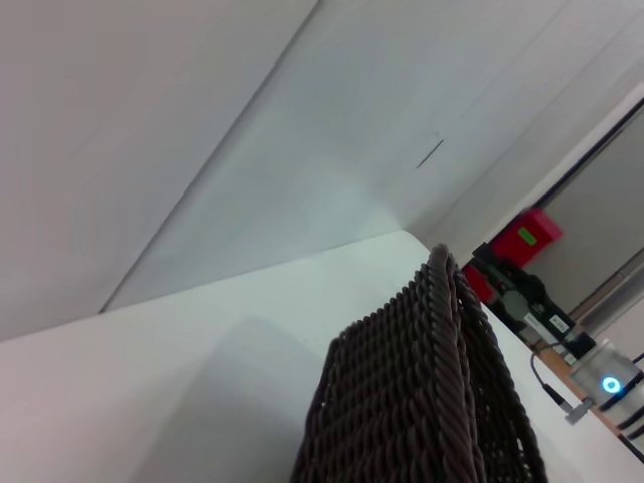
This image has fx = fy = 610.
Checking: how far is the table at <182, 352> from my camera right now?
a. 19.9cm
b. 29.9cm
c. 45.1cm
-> c
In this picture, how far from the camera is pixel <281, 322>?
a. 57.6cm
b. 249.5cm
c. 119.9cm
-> a
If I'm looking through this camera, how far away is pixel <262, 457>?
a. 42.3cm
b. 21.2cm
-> a
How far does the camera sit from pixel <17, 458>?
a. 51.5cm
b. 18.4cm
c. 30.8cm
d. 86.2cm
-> c
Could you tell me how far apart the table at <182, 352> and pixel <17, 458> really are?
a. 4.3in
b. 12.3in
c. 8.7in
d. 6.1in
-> d
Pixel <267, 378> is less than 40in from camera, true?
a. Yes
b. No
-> a
